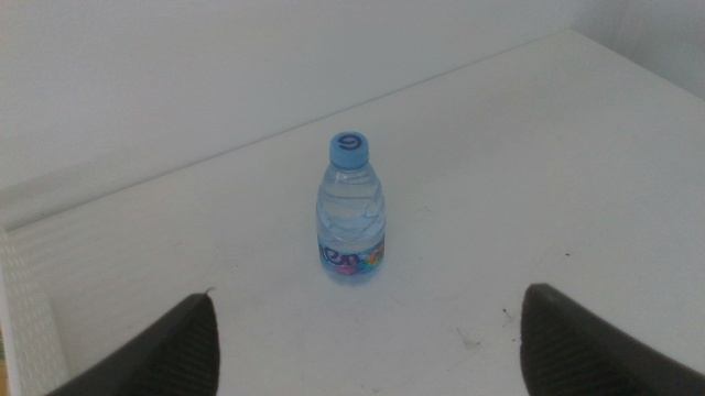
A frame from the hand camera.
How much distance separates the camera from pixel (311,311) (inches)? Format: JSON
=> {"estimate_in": 19.5}
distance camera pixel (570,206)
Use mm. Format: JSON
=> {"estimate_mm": 583}
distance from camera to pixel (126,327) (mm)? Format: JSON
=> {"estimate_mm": 489}
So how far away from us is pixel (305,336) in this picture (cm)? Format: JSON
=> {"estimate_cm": 47.6}
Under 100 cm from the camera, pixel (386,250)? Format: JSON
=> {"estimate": true}
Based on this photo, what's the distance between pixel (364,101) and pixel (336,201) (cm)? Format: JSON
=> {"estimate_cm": 33.3}
